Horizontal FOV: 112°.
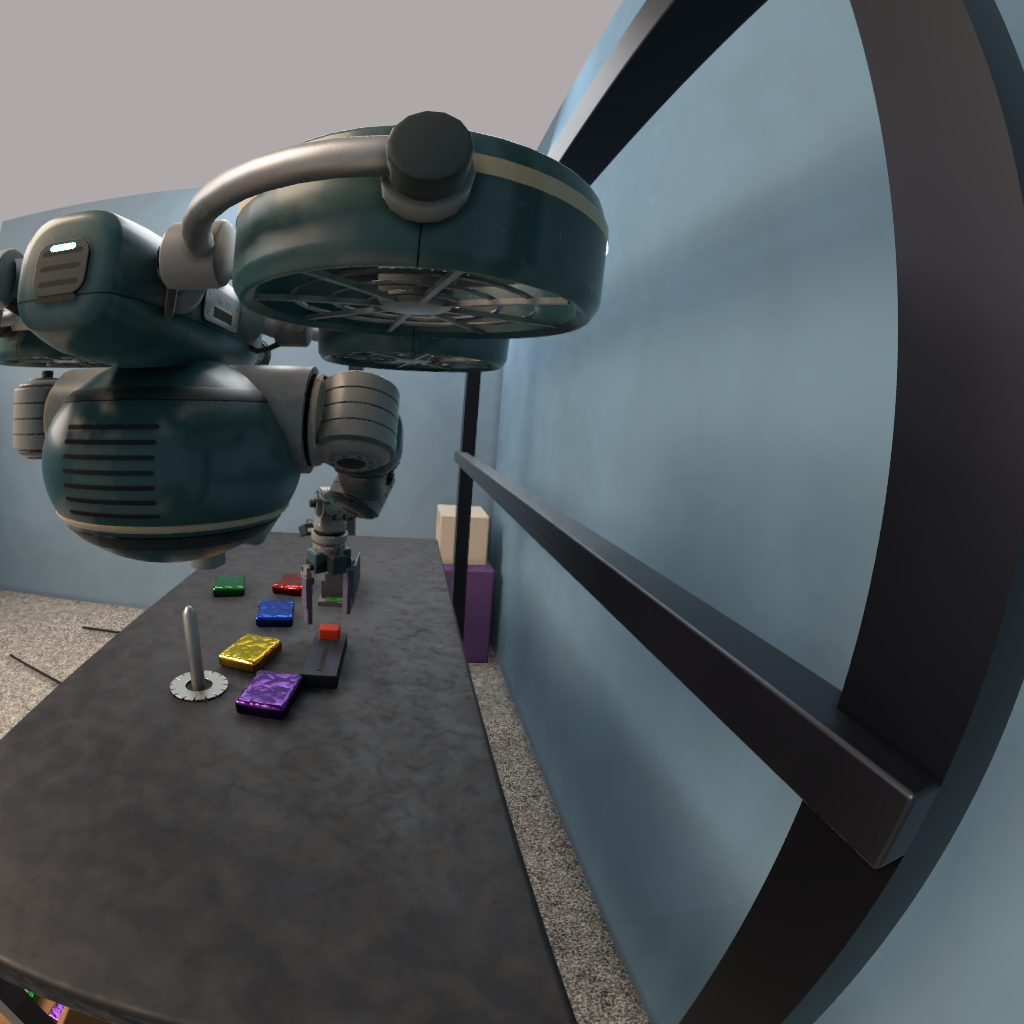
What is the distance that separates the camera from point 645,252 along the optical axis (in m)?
1.04

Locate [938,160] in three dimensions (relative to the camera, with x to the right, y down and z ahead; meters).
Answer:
(0.178, -0.147, 0.132)

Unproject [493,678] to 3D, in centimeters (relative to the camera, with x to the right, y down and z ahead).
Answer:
(-8.6, 77.2, 235.5)

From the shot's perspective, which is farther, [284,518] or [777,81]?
[284,518]

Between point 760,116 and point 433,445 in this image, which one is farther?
point 433,445

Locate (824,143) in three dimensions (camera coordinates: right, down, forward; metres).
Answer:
(0.407, -0.480, 0.481)

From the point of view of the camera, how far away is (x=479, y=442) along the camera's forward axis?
2.78 m

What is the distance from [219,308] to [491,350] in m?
0.29

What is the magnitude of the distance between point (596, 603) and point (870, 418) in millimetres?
891

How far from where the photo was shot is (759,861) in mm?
566

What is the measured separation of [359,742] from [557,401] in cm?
130.3

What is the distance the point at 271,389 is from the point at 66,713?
603 millimetres

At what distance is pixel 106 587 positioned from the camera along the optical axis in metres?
2.48

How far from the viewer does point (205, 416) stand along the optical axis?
14.89 inches

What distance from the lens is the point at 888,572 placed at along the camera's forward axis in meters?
0.18

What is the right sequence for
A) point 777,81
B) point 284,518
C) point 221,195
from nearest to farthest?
point 221,195 < point 777,81 < point 284,518

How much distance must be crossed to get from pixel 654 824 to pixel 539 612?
0.99m

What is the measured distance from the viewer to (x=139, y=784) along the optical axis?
1.511ft

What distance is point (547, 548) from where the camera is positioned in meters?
0.64

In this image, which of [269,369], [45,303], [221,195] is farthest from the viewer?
[269,369]

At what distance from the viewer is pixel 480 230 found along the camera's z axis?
0.21m

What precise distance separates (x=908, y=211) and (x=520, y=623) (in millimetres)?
2022
